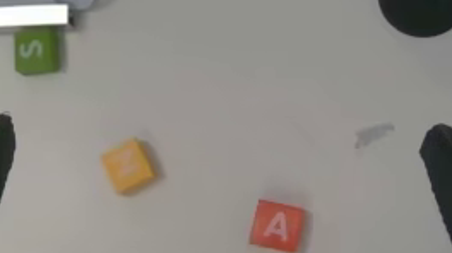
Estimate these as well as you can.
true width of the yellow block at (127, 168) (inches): 1
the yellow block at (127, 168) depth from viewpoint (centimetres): 38
